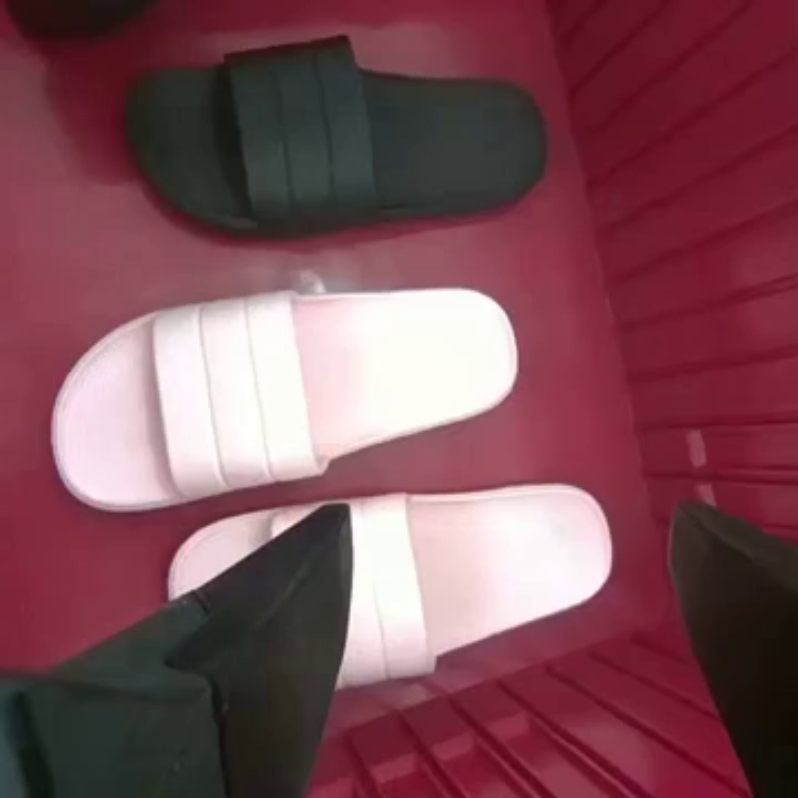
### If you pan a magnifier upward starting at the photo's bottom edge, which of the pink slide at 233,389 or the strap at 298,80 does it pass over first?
the pink slide

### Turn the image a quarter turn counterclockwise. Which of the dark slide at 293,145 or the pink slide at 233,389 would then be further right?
the pink slide

